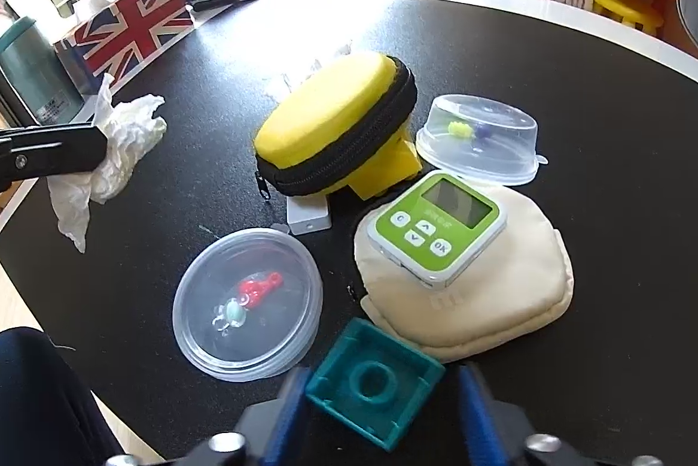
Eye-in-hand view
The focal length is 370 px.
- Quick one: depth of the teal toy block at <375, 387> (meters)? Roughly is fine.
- ~0.12 meters
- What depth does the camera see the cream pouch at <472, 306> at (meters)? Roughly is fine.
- ~0.12 meters
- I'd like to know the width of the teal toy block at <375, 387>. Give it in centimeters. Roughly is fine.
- ~3 centimeters
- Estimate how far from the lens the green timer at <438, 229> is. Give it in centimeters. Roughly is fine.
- ~13 centimeters
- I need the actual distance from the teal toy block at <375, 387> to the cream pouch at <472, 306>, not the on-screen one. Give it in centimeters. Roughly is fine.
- ~4 centimeters
